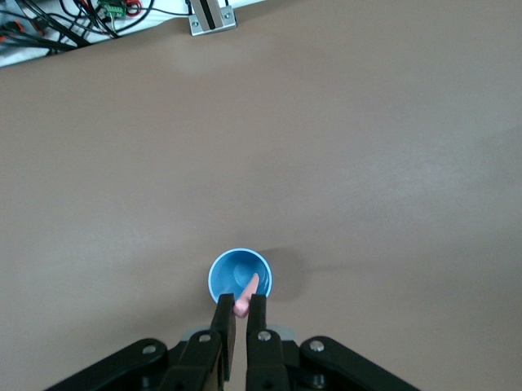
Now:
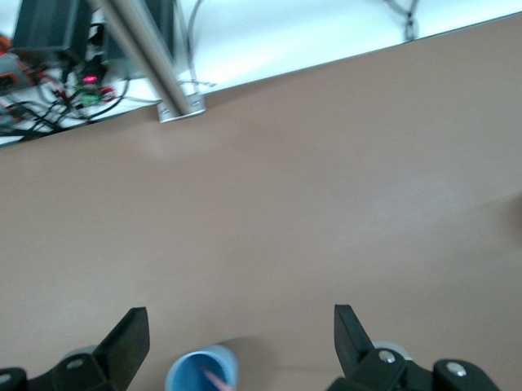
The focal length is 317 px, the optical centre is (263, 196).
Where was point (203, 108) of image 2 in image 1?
[234, 22]
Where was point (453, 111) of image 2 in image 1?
[503, 25]
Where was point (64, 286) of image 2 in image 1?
[99, 198]
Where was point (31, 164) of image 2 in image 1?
[60, 79]
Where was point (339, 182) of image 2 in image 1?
[376, 99]
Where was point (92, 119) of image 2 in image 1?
[119, 33]
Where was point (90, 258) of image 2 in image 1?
[125, 172]
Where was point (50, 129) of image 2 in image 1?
[76, 42]
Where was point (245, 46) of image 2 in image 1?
out of view
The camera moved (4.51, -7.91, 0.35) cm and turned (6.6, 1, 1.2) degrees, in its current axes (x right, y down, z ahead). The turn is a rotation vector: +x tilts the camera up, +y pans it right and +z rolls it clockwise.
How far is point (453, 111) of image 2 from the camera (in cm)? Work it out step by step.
In image 1: (503, 25)
Lens distortion: small
Without the rotation = (503, 25) rotated by (-6.6, -1, -1.2) degrees = (479, 67)
Shift in y = 67 - 111 = -44 px
Pixels from centre = 67 - 196 = -129 px
Depth = (focal length * move down - pixels from centre * move ahead) / shift = (317 * (-7.91) - (-129) * 0.35) / (-44) = (-2507.47 - (-45.15)) / (-44) = -2462.32 / (-44) = 56.0 cm
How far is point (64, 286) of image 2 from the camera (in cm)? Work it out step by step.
In image 1: (99, 198)
Lens distortion: small
Without the rotation = (99, 198) rotated by (-6.6, -1, -1.2) degrees = (91, 238)
Shift in y = 238 - 286 = -48 px
Pixels from centre = 238 - 196 = 42 px
Depth = (focal length * move down - pixels from centre * move ahead) / shift = (317 * (-7.91) - 42 * 0.35) / (-48) = (-2507.47 - 14.7) / (-48) = -2522.17 / (-48) = 52.5 cm
